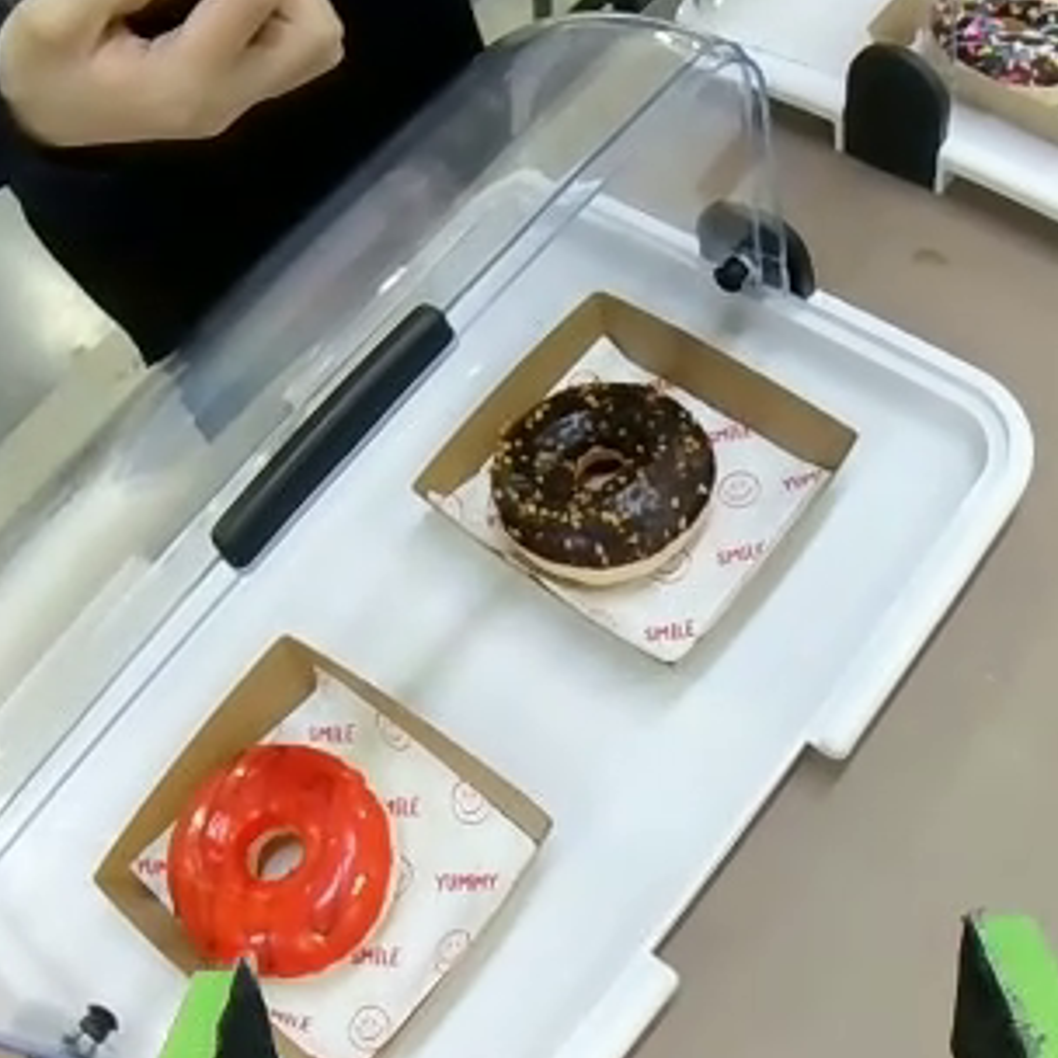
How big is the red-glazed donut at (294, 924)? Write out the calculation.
True size ≈ 9.0 cm
Opposite edges: (281, 746), (281, 976)
Apparent size = 976 - 746 = 230 px
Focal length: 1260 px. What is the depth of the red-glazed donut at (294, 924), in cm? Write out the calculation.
Distance from the camera = focal length * true size / apparent size = 1260 * 9.0 / 230 = 49.3 cm
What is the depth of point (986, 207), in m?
0.591
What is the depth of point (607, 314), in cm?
56.3
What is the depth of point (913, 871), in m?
0.460
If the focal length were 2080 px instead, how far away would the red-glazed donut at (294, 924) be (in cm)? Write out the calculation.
Distance from the camera = focal length * true size / apparent size = 2080 * 9.0 / 230 = 81.4 cm
